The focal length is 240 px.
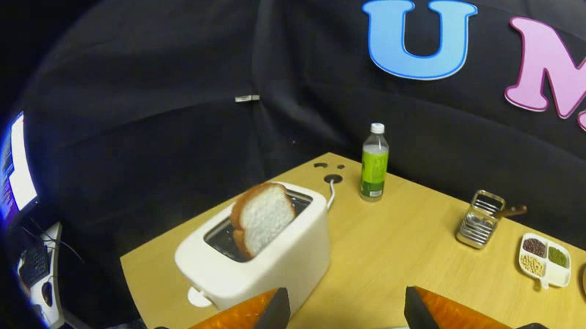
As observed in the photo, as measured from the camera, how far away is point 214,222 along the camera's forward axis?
299 mm

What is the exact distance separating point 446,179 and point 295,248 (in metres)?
0.560

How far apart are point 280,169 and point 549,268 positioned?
40.45 inches

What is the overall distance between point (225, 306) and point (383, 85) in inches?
27.91

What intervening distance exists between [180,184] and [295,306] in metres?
0.729

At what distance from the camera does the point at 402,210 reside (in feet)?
1.721

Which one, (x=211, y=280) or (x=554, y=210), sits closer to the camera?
(x=211, y=280)

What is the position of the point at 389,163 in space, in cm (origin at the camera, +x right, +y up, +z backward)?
(30.9, 1.1, -72.9)

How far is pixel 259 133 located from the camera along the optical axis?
1.011 m

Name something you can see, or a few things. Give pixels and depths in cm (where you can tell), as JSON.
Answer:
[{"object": "toaster", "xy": [258, 250], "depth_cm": 24.3}, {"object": "table", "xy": [389, 254], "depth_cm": 40.1}, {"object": "screen", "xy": [17, 170]}]

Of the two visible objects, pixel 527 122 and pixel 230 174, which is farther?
pixel 230 174

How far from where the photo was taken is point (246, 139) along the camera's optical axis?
98.5 centimetres

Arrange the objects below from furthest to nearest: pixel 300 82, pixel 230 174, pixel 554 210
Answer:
1. pixel 230 174
2. pixel 300 82
3. pixel 554 210

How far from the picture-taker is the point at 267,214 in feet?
0.877

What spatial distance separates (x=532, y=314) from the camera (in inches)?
6.57

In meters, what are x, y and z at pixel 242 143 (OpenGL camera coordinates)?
(-0.209, 0.103, -0.979)

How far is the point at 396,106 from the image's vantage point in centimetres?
64.3

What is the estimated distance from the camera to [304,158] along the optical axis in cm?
102.8
